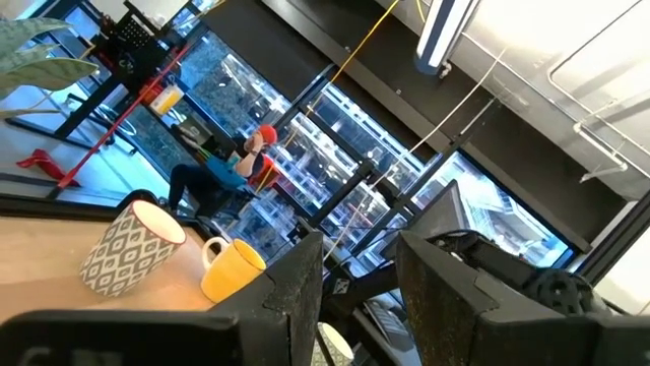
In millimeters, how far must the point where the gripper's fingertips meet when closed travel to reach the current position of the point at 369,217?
3111

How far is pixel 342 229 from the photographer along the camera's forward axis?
3.187 m

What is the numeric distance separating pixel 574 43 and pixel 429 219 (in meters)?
2.012

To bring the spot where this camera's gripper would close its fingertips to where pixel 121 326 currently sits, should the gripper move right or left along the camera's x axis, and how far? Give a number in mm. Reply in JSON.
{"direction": "left", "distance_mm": 32}

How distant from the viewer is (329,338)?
2.090ft

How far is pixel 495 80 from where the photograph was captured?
9.851 ft

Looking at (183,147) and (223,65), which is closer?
(183,147)

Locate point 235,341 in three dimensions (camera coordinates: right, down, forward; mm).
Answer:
(-10, 17, 35)

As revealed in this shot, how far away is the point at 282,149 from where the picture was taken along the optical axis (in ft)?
11.181

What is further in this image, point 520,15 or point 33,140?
point 520,15

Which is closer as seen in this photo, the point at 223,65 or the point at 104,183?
the point at 104,183

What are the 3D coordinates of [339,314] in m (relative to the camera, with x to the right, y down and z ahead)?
(0.027, 0.296, 0.756)

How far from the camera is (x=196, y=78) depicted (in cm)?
345.3

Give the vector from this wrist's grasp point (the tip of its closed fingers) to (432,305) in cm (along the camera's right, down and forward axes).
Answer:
(1.4, 0.9, -3.3)

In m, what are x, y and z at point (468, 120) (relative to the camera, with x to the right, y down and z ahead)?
(1.360, -0.633, 3.166)

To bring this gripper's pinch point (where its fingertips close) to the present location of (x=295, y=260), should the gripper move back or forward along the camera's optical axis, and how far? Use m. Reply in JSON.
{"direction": "back", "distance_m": 0.029}

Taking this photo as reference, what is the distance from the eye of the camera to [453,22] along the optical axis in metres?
1.942

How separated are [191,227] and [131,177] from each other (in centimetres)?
226.9

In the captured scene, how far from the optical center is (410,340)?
1422 mm

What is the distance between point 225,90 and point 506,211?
3.072 m

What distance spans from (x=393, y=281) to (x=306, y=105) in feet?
9.584

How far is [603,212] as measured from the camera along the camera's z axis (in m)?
3.028

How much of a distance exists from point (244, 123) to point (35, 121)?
1.679m

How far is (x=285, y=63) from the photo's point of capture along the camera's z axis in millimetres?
3396

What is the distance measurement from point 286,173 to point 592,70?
264.9cm

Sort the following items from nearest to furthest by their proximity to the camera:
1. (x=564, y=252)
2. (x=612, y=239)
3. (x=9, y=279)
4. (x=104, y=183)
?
(x=9, y=279)
(x=612, y=239)
(x=104, y=183)
(x=564, y=252)

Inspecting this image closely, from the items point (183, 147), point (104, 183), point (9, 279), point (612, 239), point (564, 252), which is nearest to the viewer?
point (9, 279)
